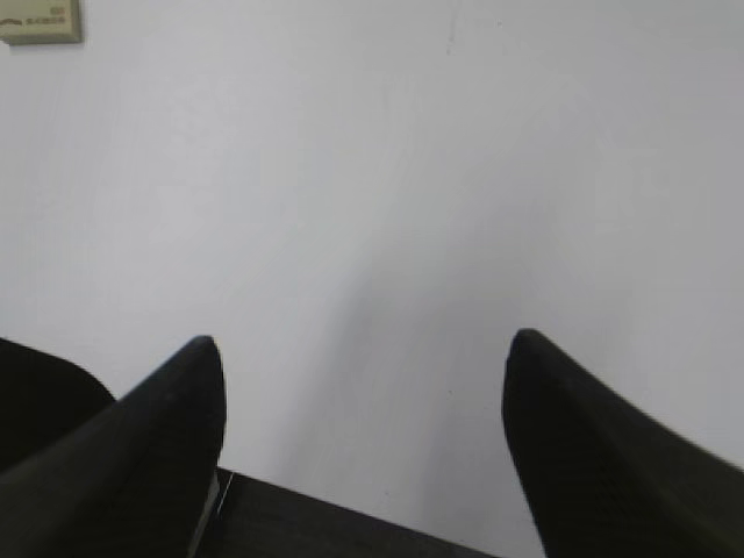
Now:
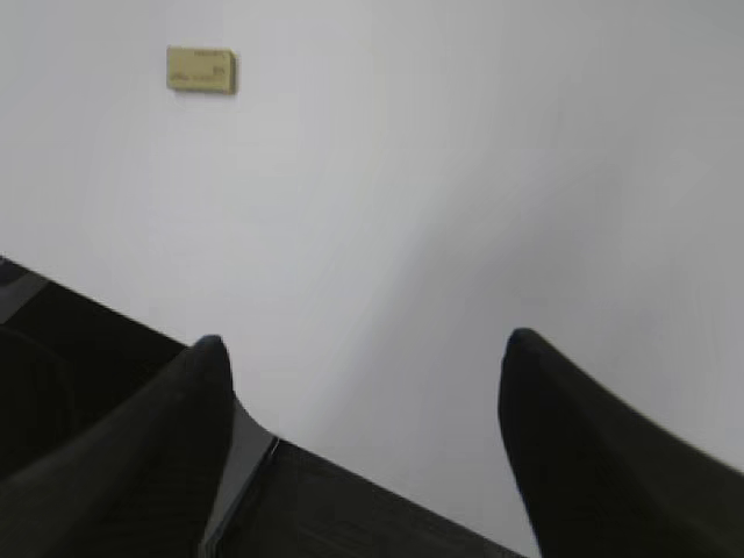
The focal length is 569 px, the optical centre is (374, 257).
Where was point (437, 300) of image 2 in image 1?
[353, 255]
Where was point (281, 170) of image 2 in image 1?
[151, 124]
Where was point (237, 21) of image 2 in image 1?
out of view
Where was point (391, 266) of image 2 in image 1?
[295, 223]
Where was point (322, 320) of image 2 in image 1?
[223, 295]
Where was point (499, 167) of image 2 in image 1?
[401, 98]
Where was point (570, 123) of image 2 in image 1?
[470, 43]
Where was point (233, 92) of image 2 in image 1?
[80, 40]
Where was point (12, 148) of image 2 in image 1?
out of view
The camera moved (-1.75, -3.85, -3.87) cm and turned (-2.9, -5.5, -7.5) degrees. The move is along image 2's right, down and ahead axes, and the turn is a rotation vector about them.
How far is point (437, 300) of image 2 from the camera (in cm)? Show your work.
Match in image 1: (353, 255)
Lens distortion: small
With the camera's turn undone = (353, 255) rotated by (2.9, 5.5, 7.5) degrees = (410, 227)
Disparity in y = 227 - 300 = -73 px
Pixels from centre = 227 - 257 = -30 px
Depth = (focal length · move down - pixels from centre · move ahead) / disparity = (569 · (-3.85) - (-30) · (-3.87)) / (-73) = (-2190.65 - 116.1) / (-73) = -2306.75 / (-73) = 31.6 cm
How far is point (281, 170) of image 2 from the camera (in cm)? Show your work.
Match in image 1: (151, 124)
Lens distortion: small
With the camera's turn undone = (151, 124) rotated by (2.9, 5.5, 7.5) degrees = (230, 74)
Disparity in y = 74 - 170 = -96 px
Pixels from centre = 74 - 257 = -183 px
Depth = (focal length · move down - pixels from centre · move ahead) / disparity = (569 · (-3.85) - (-183) · (-3.87)) / (-96) = (-2190.65 - 708.21) / (-96) = -2898.86 / (-96) = 30.2 cm
